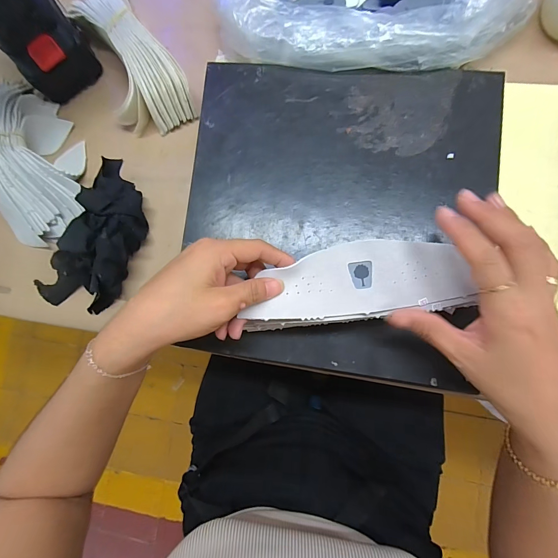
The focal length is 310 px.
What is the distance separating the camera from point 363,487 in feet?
1.164

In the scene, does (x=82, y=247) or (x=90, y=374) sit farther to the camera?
(x=82, y=247)

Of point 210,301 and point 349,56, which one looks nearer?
point 210,301

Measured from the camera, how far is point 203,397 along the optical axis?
0.498m

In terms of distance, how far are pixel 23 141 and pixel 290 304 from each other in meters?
0.345

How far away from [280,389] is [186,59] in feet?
1.447

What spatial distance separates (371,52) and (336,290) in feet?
0.777

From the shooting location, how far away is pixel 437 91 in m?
0.311

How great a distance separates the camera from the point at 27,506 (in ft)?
0.758

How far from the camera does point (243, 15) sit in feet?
1.037

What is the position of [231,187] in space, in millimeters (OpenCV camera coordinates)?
(-49, -94, 321)

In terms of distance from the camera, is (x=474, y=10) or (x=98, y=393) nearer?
(x=98, y=393)

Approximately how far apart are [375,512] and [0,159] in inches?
21.79

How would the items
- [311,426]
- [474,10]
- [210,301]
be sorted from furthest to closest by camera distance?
[311,426]
[474,10]
[210,301]

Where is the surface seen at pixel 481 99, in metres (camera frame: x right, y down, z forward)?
(0.194, -0.172, 0.306)

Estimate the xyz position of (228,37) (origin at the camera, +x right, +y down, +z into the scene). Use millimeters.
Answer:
(-56, -263, 342)

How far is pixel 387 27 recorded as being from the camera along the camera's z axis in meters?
0.293

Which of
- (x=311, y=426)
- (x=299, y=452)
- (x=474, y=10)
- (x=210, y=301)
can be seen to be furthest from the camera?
(x=311, y=426)

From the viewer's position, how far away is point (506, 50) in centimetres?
33.4

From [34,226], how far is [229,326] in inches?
10.29

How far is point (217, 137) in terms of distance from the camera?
0.330 m

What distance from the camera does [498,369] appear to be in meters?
0.204

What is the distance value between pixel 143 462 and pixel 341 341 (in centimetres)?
113.2
